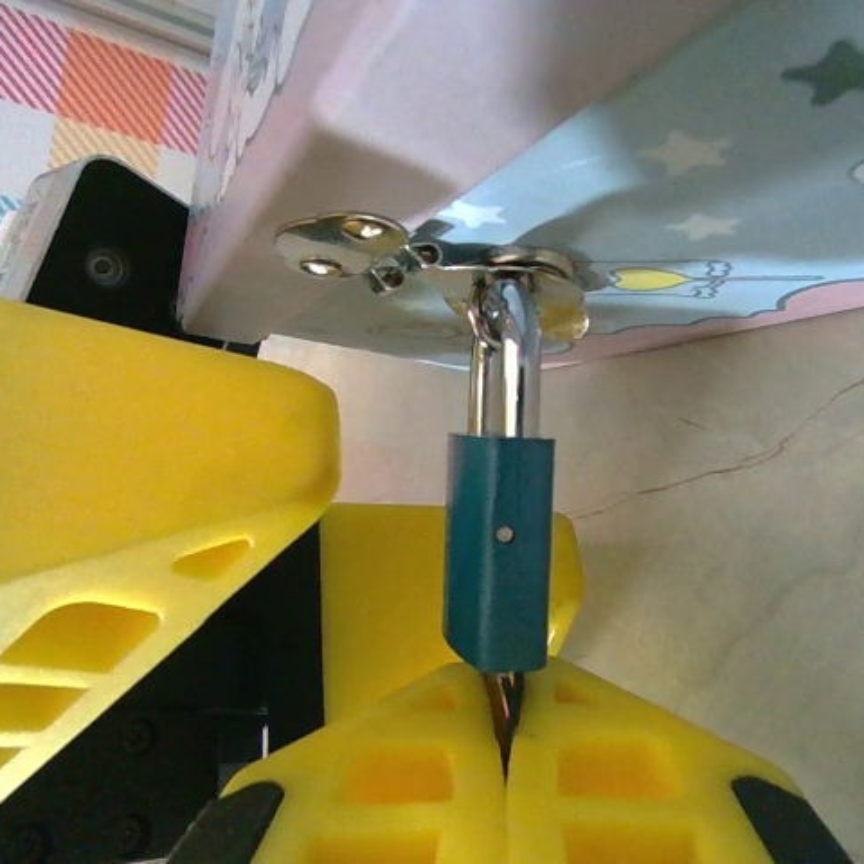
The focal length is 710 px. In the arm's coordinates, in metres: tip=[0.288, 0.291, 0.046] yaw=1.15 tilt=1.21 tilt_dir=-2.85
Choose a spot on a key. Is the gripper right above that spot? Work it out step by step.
Key: pixel (501, 699)
Where the gripper would land: (503, 701)
Offset right in the image: about 0.014 m
Offset up in the image: about 0.001 m
Image right, in the arm's axes = (cos(yaw), sin(yaw)) = (cos(1.15), sin(1.15)) = (0.408, 0.913)
Image up, in the arm's axes = (-sin(yaw), cos(yaw)) = (-0.913, 0.408)
Move = offset right * image right + offset up * image up = 0.014 * (0.408, 0.913) + 0.001 * (-0.913, 0.408) = (0.005, 0.013) m
New position = tip + move = (0.288, 0.291) + (0.005, 0.013) = (0.293, 0.304) m
Distance to move = sqrt(0.005^2 + 0.013^2) = 0.014 m
Lined up (within 0.02 m)? 0.014 < 0.02, so yes
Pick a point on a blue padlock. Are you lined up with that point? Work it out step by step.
Blue padlock: pixel (501, 549)
Where the gripper would land: (503, 701)
Offset right in the image: about 0.020 m
Offset up in the image: about 0.016 m
Image right, in the arm's axes = (cos(yaw), sin(yaw)) = (cos(1.15), sin(1.15)) = (0.408, 0.913)
Image up, in the arm's axes = (-sin(yaw), cos(yaw)) = (-0.913, 0.408)
Move = offset right * image right + offset up * image up = 0.020 * (0.408, 0.913) + 0.016 * (-0.913, 0.408) = (-0.006, 0.025) m
New position = tip + move = (0.288, 0.291) + (-0.006, 0.025) = (0.282, 0.316) m
Distance to move = sqrt((-0.006)^2 + 0.025^2) = 0.026 m
Lined up (within 0.02 m)? 0.026 >= 0.02, so no
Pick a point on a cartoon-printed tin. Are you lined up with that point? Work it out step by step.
Cartoon-printed tin: pixel (789, 162)
Where the gripper would land: (503, 701)
Offset right in the image: about 0.057 m
Offset up in the image: about 0.042 m
Image right, in the arm's axes = (cos(yaw), sin(yaw)) = (cos(1.15), sin(1.15)) = (0.408, 0.913)
Image up, in the arm's axes = (-sin(yaw), cos(yaw)) = (-0.913, 0.408)
Move = offset right * image right + offset up * image up = 0.057 * (0.408, 0.913) + 0.042 * (-0.913, 0.408) = (-0.015, 0.069) m
New position = tip + move = (0.288, 0.291) + (-0.015, 0.069) = (0.273, 0.360) m
Distance to move = sqrt((-0.015)^2 + 0.069^2) = 0.071 m
Lined up (within 0.02 m)? 0.071 >= 0.02, so no
